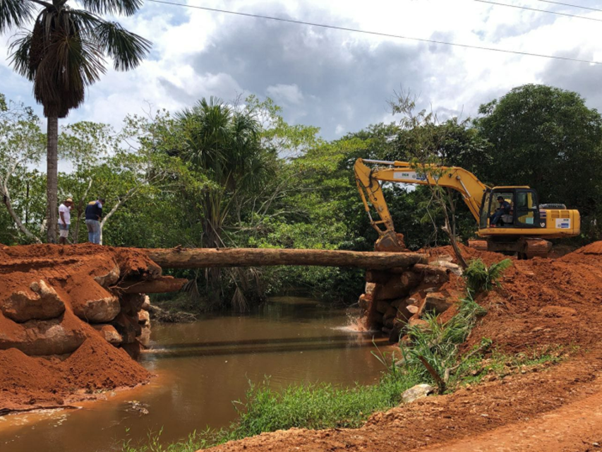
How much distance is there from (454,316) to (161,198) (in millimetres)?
11584

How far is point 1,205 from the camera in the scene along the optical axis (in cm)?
1490

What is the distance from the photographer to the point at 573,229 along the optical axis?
14.1m

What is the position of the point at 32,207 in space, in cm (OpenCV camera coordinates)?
(-856, -60, 1498)

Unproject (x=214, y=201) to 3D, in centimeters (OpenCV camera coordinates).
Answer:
(-317, -89, 1727)

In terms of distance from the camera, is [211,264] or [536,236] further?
[536,236]

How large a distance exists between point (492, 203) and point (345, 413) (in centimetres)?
1043

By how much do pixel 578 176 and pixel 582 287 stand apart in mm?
13965

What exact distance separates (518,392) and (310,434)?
7.59 ft

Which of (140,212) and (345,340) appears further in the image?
(140,212)

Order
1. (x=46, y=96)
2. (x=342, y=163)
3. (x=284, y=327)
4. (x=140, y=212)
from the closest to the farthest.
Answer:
(x=46, y=96) < (x=284, y=327) < (x=140, y=212) < (x=342, y=163)

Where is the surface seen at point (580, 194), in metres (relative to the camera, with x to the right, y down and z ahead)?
(12.81, -1.44, 22.03)

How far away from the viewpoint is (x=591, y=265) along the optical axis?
11.2m

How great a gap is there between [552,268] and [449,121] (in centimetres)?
409

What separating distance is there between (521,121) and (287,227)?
12900mm

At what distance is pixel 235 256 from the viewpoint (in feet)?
35.8

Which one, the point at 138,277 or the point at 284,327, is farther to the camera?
the point at 284,327

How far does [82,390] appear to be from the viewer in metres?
6.85

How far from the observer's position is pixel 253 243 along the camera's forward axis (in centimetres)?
1602

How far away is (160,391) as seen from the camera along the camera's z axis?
7.36 metres

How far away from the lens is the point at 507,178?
22.2 m

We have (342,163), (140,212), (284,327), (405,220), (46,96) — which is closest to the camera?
(46,96)

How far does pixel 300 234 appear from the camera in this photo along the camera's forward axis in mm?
16393
